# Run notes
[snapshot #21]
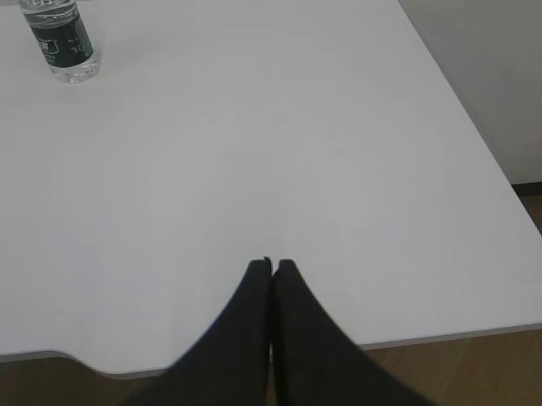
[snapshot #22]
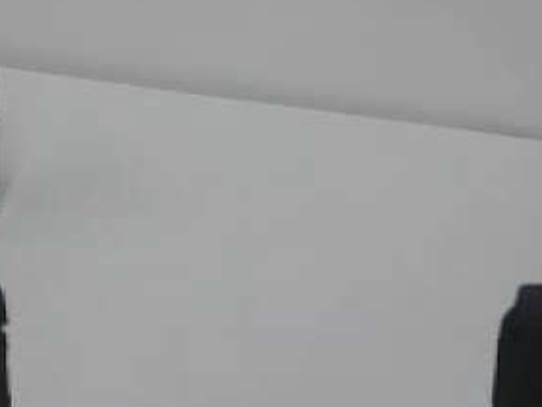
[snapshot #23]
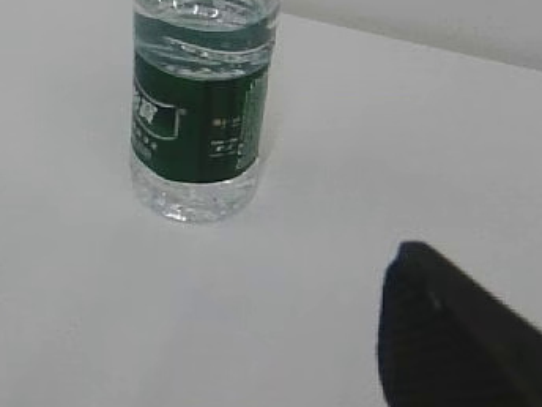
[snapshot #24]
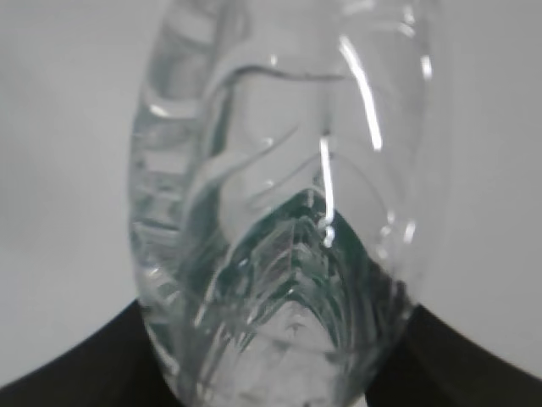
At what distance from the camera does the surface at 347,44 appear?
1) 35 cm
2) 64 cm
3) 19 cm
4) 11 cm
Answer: 1)
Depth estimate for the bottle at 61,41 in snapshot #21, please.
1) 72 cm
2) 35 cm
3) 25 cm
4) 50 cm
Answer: 4)
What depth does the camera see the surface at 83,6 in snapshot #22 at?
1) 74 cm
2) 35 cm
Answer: 1)
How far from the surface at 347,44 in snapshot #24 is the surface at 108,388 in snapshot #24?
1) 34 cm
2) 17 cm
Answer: 1)
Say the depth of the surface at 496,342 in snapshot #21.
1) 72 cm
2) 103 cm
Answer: 2)
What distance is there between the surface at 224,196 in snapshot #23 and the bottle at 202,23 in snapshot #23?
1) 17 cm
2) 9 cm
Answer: 2)
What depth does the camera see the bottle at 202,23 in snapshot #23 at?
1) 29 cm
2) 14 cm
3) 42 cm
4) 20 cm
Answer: 1)
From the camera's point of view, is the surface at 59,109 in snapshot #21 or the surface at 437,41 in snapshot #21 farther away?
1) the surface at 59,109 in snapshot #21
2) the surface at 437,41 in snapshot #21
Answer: 2)
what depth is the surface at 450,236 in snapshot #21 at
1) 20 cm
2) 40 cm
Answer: 2)
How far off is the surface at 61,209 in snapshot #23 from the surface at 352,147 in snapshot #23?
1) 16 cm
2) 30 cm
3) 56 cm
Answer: 1)
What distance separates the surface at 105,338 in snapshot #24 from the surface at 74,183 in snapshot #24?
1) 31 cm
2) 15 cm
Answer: 1)
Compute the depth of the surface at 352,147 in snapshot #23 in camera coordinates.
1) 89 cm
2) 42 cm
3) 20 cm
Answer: 2)
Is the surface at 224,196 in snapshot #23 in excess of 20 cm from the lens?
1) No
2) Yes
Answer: 2)
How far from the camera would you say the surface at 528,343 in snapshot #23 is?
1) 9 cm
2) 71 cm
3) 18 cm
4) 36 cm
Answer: 1)
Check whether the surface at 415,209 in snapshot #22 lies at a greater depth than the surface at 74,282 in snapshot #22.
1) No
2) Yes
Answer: 2)
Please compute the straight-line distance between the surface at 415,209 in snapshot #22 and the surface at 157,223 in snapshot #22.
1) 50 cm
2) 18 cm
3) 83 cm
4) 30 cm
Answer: 2)
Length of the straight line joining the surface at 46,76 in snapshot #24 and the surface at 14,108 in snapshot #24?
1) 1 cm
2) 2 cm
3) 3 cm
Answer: 3)
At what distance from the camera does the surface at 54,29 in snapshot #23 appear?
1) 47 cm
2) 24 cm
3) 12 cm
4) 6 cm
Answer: 1)
